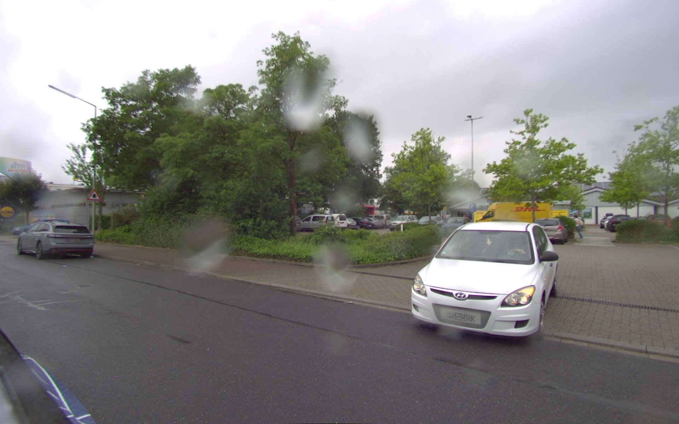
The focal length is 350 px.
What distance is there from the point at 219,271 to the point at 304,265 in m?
2.58

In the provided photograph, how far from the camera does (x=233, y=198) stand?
46.3 ft

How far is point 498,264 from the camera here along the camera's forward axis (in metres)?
5.06

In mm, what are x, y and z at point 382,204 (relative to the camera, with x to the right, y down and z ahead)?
(7681, -933, 55704)

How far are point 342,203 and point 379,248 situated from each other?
3426 centimetres

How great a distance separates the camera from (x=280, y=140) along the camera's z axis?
12.9 metres

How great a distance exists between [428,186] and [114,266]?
2187 cm

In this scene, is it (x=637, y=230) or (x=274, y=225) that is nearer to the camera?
(x=274, y=225)

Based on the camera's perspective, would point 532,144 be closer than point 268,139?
No

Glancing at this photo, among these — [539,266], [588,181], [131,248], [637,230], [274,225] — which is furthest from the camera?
[588,181]

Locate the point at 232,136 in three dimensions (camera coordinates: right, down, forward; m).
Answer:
(-5.34, -3.79, 18.55)

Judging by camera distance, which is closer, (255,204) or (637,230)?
(255,204)

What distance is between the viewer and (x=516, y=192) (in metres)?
22.7

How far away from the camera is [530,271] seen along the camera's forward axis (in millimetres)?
4765

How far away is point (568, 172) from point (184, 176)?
2413cm

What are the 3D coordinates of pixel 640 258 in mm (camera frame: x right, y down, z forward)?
(10485, 1579, 12068)

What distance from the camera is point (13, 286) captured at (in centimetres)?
806

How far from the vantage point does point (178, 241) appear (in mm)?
16073

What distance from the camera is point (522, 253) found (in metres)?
5.98

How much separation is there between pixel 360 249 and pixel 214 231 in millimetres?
6597

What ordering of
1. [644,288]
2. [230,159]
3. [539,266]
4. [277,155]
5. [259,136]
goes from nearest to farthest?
[539,266], [644,288], [259,136], [277,155], [230,159]

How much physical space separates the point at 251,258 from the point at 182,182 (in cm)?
554

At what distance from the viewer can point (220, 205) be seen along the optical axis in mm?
16075
